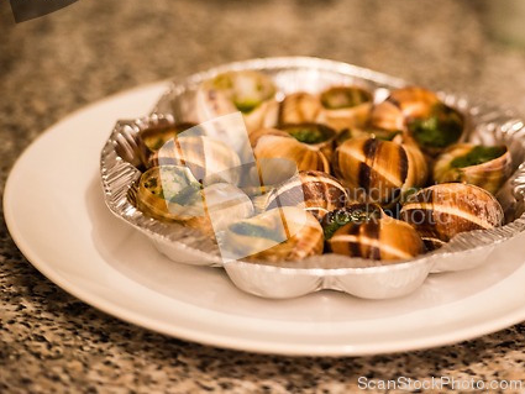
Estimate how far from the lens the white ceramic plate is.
~39.9 cm
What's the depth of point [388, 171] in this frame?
~44.6 cm
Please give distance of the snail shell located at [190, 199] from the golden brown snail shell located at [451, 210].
~9.8 cm
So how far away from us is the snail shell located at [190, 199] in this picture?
~42.0 cm
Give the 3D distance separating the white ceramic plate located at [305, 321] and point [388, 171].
~7.9 cm
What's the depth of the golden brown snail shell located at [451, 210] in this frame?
~42.4 cm
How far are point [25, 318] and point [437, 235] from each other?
~15.6 cm
